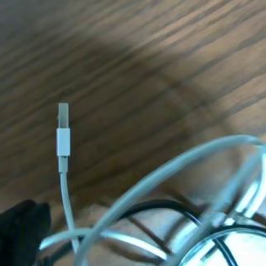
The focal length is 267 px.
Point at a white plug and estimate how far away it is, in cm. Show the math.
Position in the image: (63, 134)
Edges: (63, 103), (63, 156)
Apparent size = 156 − 103 = 53 px
True size ≈ 2.8 cm
Depth = focal length × true size ÷ apparent size = 267 × 2.8 ÷ 53 = 14.1 cm
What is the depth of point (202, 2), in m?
0.151
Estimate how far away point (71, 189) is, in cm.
14.0
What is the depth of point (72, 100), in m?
0.143
